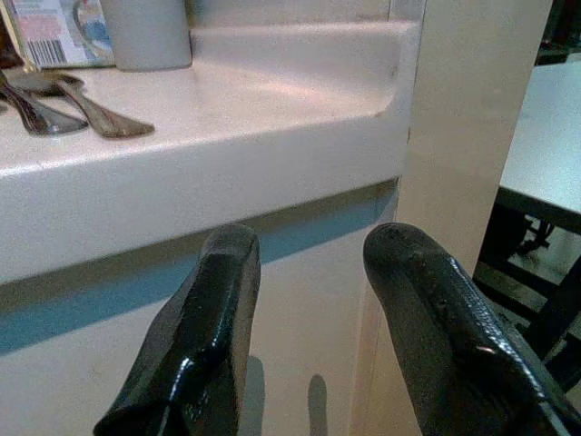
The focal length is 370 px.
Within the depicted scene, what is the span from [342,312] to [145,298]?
0.409ft

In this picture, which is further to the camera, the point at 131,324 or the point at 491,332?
the point at 131,324

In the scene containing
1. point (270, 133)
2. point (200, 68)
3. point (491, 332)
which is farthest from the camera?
point (200, 68)

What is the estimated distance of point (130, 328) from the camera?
6.35 inches

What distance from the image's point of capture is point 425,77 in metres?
0.176

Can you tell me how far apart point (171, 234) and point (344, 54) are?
0.131 meters

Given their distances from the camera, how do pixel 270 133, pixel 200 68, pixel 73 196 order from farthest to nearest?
1. pixel 200 68
2. pixel 270 133
3. pixel 73 196

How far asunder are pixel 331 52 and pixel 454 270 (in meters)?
0.165

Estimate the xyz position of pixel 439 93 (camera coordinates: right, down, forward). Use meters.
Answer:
(0.076, -0.060, 0.185)

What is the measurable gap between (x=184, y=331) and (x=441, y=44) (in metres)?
0.173

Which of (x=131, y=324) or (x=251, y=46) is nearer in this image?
(x=131, y=324)

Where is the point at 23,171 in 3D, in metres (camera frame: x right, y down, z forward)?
(-0.079, -0.012, 0.110)

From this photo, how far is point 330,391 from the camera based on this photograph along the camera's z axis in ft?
0.869

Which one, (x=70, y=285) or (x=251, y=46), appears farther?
(x=251, y=46)

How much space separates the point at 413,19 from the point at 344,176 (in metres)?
0.075

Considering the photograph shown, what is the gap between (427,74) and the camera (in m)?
0.176

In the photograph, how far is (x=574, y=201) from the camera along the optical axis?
0.879 ft

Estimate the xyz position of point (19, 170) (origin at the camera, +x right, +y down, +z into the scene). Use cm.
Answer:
(-8.0, -1.3, 10.9)

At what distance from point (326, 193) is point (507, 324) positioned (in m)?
0.113

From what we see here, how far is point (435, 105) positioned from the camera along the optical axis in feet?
0.615

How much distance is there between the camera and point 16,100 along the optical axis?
0.182 m

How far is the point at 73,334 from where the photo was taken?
0.149m

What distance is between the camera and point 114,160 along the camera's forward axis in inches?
4.75
